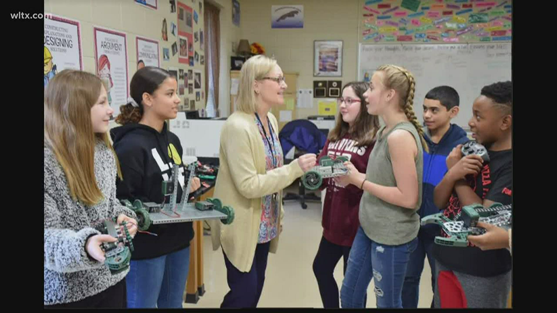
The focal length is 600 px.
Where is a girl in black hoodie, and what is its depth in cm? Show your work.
Location: (145, 185)
Edges: (147, 66), (160, 307)
Size in pixels = √((160 − 147)² + (307 − 66)²) = 241 px
Actual size ≈ 106.4 cm
Depth = focal length × actual size / size in pixels = 600 × 106.4 / 241 = 264.9 cm
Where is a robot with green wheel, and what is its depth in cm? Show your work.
Location: (178, 207)
Edges: (122, 204), (230, 207)
Size in pixels = √((230 − 122)² + (207 − 204)²) = 108 px
Actual size ≈ 42.6 cm
Depth = focal length × actual size / size in pixels = 600 × 42.6 / 108 = 236.7 cm
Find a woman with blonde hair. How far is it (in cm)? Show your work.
Location: (253, 182)
Edges: (242, 307), (262, 55)
Size in pixels = √((262 − 242)² + (307 − 55)²) = 253 px
Actual size ≈ 120.0 cm
Depth = focal length × actual size / size in pixels = 600 × 120.0 / 253 = 284.6 cm
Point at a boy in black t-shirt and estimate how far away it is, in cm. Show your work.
Location: (484, 190)
Edges: (464, 307), (493, 85)
Size in pixels = √((493 − 464)² + (307 − 85)²) = 224 px
Actual size ≈ 84.5 cm
Depth = focal length × actual size / size in pixels = 600 × 84.5 / 224 = 226.3 cm
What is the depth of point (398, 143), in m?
2.48
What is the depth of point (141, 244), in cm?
257.7
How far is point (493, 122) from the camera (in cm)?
215.7
